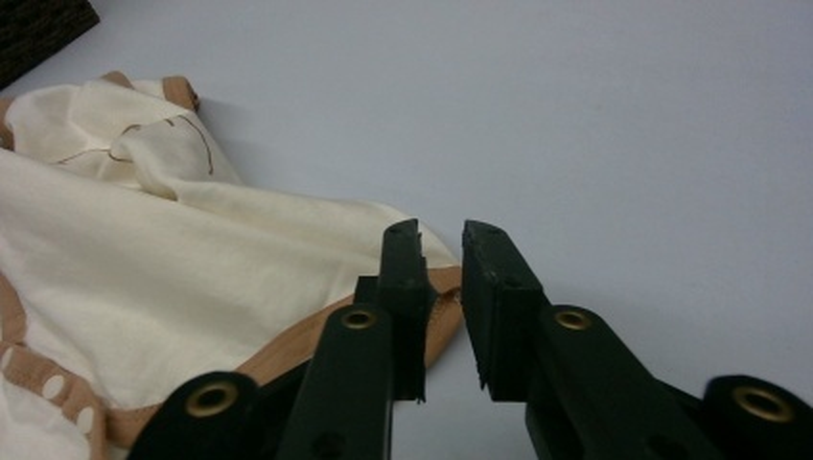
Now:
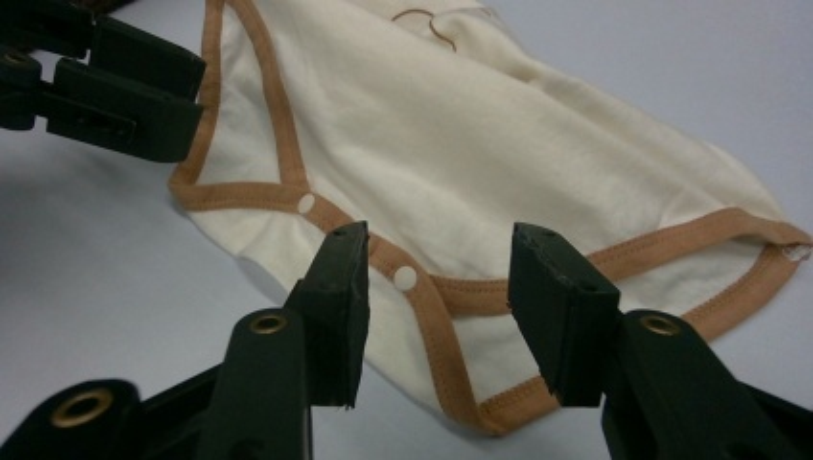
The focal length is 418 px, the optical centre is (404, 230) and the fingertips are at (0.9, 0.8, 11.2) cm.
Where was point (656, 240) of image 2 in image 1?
[318, 321]
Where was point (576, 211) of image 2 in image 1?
[235, 312]
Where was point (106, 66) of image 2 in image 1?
out of view
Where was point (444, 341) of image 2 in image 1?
out of view
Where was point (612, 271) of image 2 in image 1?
[276, 365]
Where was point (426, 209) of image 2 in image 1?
[109, 340]
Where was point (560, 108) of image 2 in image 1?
[198, 216]
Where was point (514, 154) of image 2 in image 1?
[163, 271]
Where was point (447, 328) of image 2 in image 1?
out of view
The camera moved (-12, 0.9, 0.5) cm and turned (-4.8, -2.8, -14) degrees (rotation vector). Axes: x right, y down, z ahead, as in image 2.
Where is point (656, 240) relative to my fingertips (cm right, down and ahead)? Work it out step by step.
In image 1: (318, 321)
Lens distortion: small
Without the rotation = (318, 321) rotated by (4.8, 2.8, 14) degrees = (325, 264)
Disparity in x = 325 - 656 = -331 px
Pixels from centre = 325 - 404 = -79 px
Depth = (focal length · move right - pixels from centre · move ahead) / disparity = (418 · (-12) - (-79) · 0.5) / (-331) = (-5016 - (-39.5)) / (-331) = -4976.5 / (-331) = 15.0 cm
Right of the camera = (x - centre x) · depth / focal length = (656 - 404) · 15.0 / 418 = 9.0 cm
Down from the camera = (y - centre y) · depth / focal length = (240 - 230) · 15.0 / 418 = 0.4 cm
Offset = (right, down, depth) - fingertips = (9.0, 0.4, 15.0) - (0.9, 0.8, 11.2) = (8.1, -0.4, 3.8) cm
If I closed now, would that point be between the fingertips? no
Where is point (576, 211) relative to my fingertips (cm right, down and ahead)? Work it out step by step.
In image 1: (235, 312)
Lens distortion: small
Without the rotation = (235, 312) rotated by (4.8, 2.8, 14) degrees = (249, 236)
Disparity in x = 249 - 576 = -327 px
Pixels from centre = 249 - 404 = -155 px
Depth = (focal length · move right - pixels from centre · move ahead) / disparity = (418 · (-12) - (-155) · 0.5) / (-327) = (-5016 - (-77.5)) / (-327) = -4938.5 / (-327) = 15.1 cm
Right of the camera = (x - centre x) · depth / focal length = (576 - 404) · 15.1 / 418 = 6.2 cm
Down from the camera = (y - centre y) · depth / focal length = (211 - 230) · 15.1 / 418 = -0.7 cm
Offset = (right, down, depth) - fingertips = (6.2, -0.7, 15.1) - (0.9, 0.8, 11.2) = (5.3, -1.5, 3.9) cm
If I closed now, would that point be between the fingertips? no
